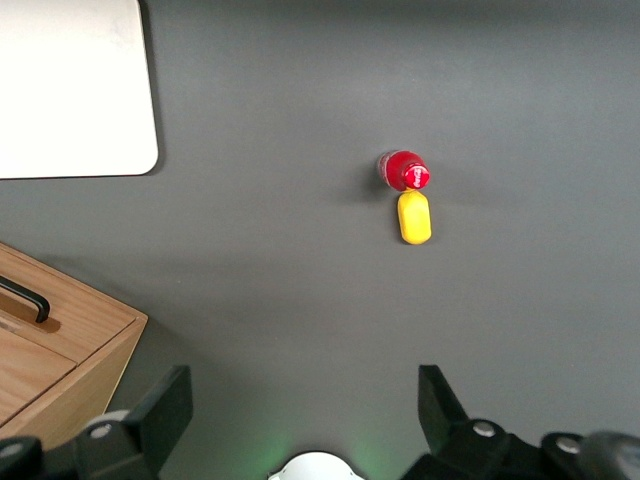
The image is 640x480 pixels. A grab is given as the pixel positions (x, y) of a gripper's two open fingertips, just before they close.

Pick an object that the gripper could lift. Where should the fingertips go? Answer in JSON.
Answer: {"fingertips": [[379, 192], [435, 148]]}

